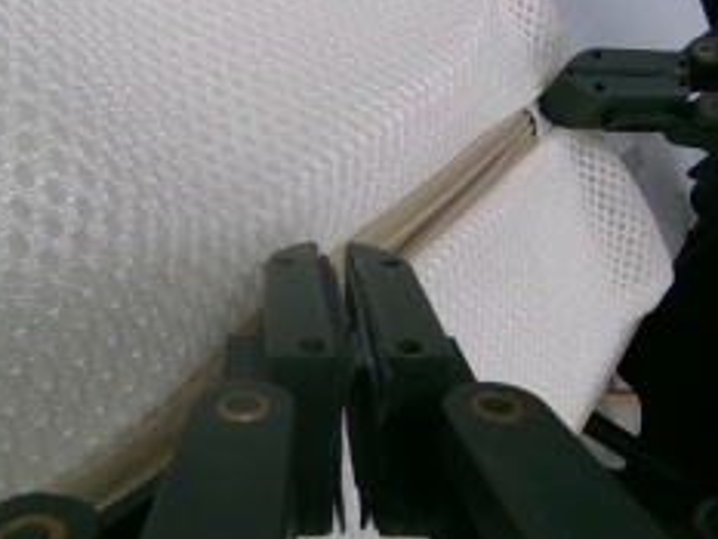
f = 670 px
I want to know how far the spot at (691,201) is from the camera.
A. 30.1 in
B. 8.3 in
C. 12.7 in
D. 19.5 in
C. 12.7 in
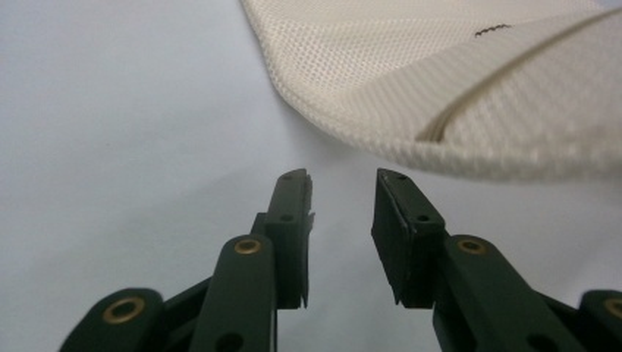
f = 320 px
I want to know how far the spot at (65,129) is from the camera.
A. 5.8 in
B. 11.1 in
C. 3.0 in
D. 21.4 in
A. 5.8 in
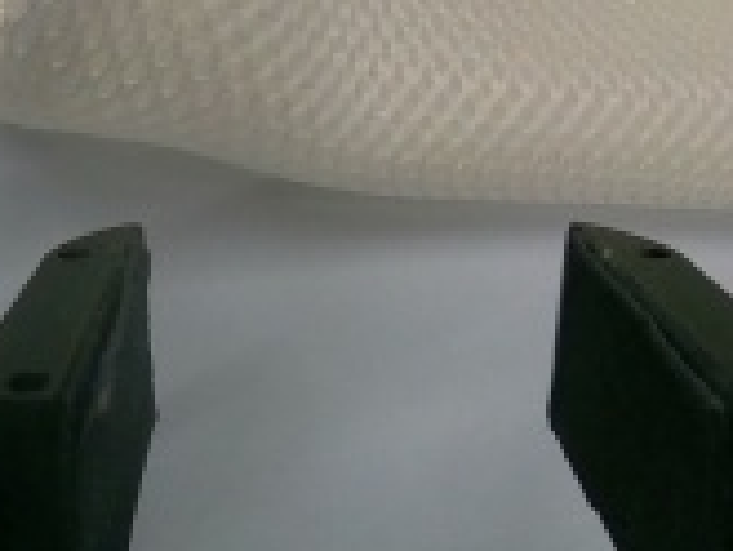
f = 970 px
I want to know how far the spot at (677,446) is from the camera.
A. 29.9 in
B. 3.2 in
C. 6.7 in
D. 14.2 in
B. 3.2 in
